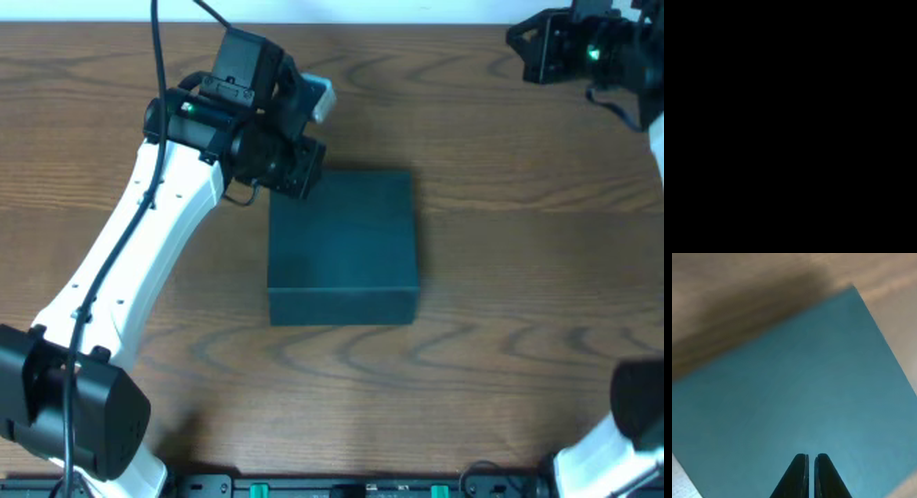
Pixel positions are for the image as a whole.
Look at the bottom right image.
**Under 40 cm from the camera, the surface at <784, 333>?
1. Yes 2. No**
1. Yes

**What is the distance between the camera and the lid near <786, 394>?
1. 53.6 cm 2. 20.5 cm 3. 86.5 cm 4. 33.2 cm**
2. 20.5 cm

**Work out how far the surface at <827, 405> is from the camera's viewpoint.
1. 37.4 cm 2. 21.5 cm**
2. 21.5 cm

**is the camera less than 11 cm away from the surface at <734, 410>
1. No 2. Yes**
1. No

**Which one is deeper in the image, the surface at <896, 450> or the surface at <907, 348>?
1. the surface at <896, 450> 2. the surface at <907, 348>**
2. the surface at <907, 348>

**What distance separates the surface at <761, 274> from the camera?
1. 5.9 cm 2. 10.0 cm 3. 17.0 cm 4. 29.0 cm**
4. 29.0 cm

